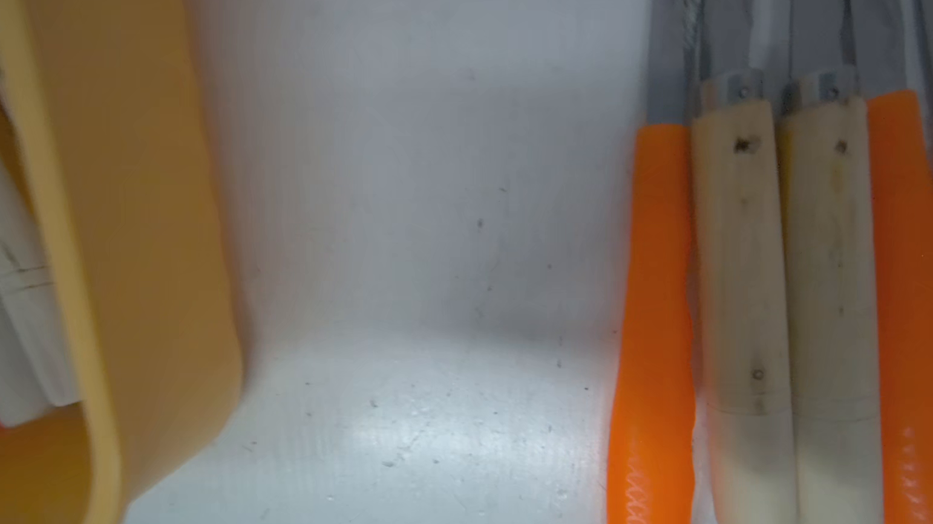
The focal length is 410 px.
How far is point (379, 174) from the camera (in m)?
0.143
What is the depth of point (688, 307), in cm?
12.7
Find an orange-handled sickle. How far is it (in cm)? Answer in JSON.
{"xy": [654, 409], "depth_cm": 13.0}
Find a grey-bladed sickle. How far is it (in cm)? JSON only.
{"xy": [876, 8], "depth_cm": 11.0}
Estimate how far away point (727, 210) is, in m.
0.113
